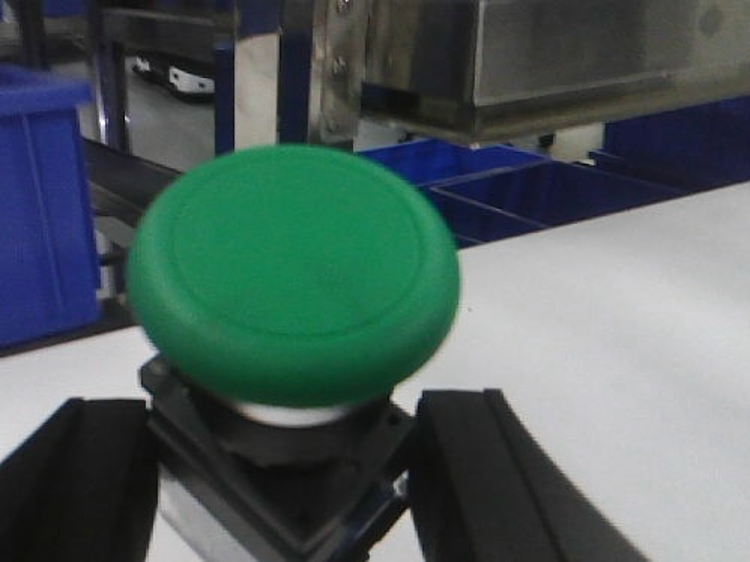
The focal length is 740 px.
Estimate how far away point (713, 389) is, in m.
0.434
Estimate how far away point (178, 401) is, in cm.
10.8
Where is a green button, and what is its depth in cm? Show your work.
Pixel: (295, 281)
Opposite edges: (130, 276), (459, 276)
Span in the image = 459 - 130 = 329 px
Physical span ~ 4.0 cm
Depth = focal length * physical span / span in the image = 740 * 4.0 / 329 = 9.0 cm
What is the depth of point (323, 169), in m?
0.101
